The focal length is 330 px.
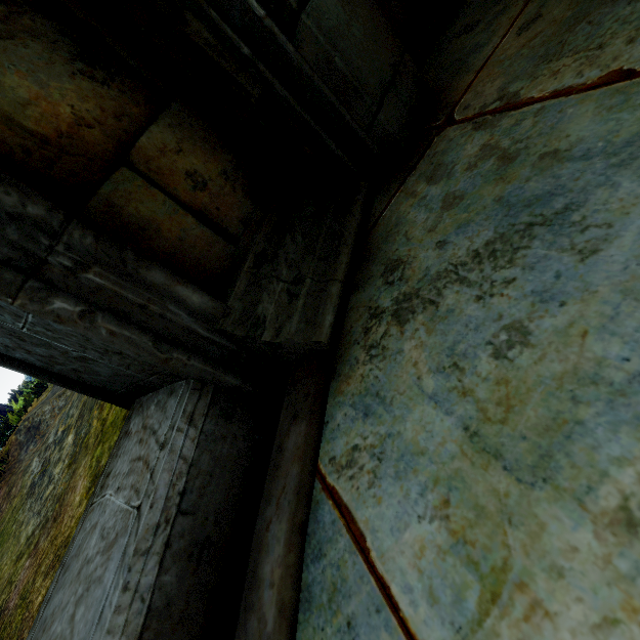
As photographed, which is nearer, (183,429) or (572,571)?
(572,571)

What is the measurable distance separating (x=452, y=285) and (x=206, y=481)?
79 cm

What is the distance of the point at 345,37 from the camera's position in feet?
3.38

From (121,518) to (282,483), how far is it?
445 mm

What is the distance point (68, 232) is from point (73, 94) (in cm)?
42

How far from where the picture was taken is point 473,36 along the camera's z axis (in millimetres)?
1346

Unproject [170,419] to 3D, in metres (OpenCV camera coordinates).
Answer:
(-0.44, 0.29, 0.97)

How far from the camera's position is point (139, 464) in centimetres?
97

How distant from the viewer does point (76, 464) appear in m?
3.34

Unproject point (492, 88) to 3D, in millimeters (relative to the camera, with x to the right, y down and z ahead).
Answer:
(560, -752, 1062)

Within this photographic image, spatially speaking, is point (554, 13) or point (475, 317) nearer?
point (475, 317)

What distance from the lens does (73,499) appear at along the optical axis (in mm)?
2882

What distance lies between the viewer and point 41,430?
5869mm

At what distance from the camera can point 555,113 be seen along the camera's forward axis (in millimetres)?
807

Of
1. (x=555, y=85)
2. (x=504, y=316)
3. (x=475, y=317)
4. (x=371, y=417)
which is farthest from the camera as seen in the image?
(x=555, y=85)

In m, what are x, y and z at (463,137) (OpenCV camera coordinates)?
(0.46, -0.58, 1.05)

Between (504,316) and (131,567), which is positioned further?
(131,567)

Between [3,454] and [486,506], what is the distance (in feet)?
27.9

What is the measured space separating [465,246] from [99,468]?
326 cm

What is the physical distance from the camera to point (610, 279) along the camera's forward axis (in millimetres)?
538

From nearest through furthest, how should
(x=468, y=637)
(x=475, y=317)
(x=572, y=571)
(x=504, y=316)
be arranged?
(x=572, y=571) → (x=468, y=637) → (x=504, y=316) → (x=475, y=317)

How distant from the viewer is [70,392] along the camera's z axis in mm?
6047

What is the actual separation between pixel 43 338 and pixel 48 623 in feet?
2.52
